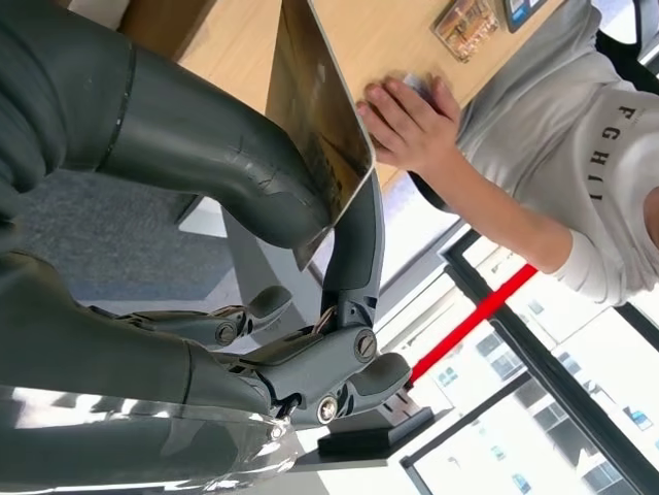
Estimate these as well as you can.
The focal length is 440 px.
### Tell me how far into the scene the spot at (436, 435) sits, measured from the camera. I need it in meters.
3.569 meters.

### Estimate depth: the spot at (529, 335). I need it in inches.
124.4 inches.

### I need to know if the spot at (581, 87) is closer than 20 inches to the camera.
No.

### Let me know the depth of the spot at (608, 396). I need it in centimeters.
294.6 centimeters.

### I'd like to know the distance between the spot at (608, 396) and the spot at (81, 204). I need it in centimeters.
327.9 centimeters.

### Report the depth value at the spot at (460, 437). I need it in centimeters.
345.4 centimeters.

